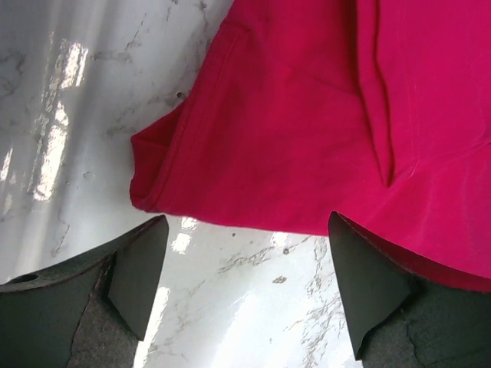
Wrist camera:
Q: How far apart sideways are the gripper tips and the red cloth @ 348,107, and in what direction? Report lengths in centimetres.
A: 6.0 right
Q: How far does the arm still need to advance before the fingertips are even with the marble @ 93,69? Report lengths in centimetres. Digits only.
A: 4.3
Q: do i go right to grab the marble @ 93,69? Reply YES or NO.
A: NO
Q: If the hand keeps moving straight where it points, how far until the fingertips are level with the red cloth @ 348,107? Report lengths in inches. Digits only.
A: 2.7
